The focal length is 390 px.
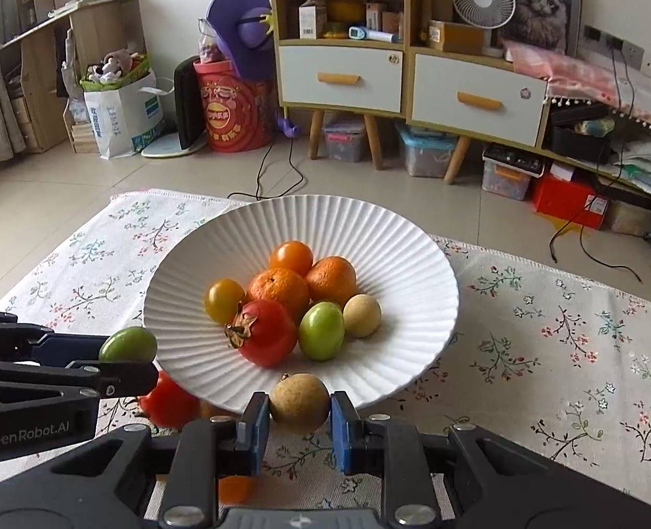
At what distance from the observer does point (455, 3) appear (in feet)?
2.926

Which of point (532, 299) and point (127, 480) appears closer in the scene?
point (127, 480)

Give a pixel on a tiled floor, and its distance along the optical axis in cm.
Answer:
(12, 199), 128.3 cm

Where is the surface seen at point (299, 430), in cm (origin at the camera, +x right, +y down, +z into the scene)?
(-0.9, 5.8, 13.0)

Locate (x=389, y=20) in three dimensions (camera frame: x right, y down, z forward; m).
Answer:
(0.200, -0.730, 0.991)

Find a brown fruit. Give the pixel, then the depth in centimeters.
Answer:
(298, 402), 13.0 centimeters

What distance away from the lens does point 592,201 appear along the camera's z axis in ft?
3.020

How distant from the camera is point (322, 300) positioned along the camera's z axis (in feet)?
0.870

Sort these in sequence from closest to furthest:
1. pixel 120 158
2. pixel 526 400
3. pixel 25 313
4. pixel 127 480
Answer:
pixel 127 480
pixel 526 400
pixel 25 313
pixel 120 158

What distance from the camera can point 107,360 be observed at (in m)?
0.173

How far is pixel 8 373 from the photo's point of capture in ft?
0.340

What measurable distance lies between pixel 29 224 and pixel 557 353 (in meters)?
1.514

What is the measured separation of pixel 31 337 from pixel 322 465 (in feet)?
0.563

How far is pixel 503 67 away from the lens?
0.856m

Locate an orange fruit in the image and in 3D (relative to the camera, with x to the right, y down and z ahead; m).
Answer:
(234, 489), at (-0.045, 0.112, 0.170)

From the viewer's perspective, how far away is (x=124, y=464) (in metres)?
0.062

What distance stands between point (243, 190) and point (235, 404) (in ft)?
3.308

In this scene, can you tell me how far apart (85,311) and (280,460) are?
22.0 centimetres

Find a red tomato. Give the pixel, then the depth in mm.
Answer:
[168,400], 203 mm

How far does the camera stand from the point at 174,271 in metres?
0.275

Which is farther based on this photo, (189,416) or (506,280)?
(506,280)
